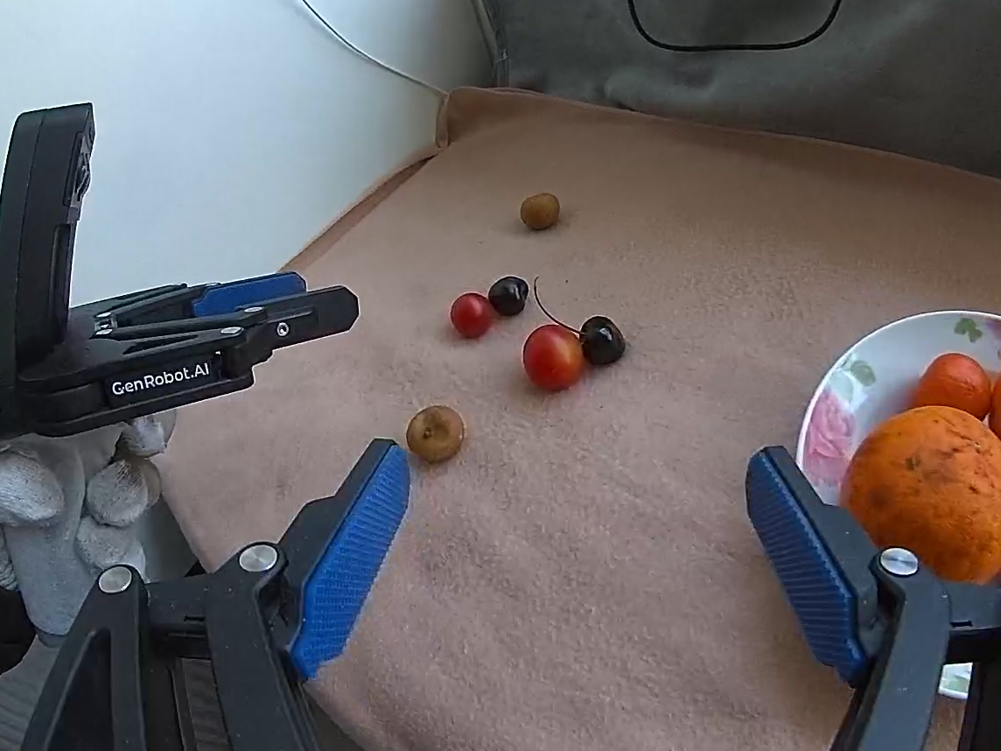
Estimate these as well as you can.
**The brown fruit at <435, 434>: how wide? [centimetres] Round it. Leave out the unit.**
3

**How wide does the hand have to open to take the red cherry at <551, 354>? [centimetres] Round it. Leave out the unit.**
3

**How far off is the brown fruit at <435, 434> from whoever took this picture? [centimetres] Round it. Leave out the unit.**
25

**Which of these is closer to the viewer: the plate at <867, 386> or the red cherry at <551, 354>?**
plate

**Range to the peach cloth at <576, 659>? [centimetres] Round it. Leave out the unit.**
18

